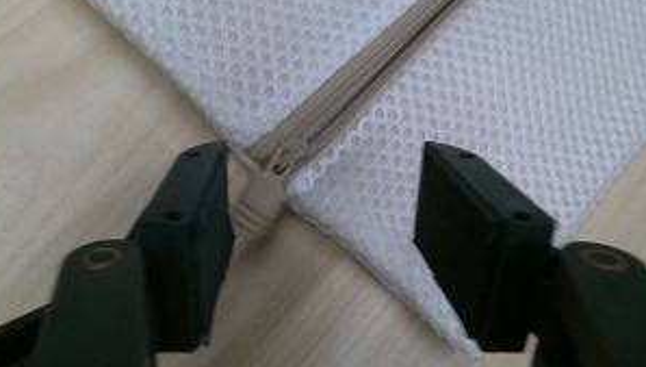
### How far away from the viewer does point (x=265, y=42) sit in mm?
138 millimetres.

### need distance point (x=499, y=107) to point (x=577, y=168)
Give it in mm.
32 millimetres.

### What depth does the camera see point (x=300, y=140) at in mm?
135 millimetres.

